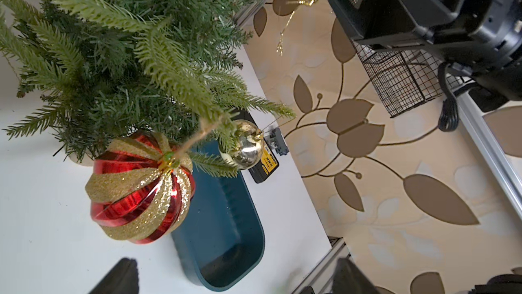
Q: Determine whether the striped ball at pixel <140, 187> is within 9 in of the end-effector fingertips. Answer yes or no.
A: Yes.
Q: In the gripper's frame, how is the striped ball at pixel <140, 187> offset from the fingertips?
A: Left 2.4 in, down 1.0 in and forward 2.9 in.
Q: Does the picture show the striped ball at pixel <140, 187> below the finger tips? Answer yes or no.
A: No.
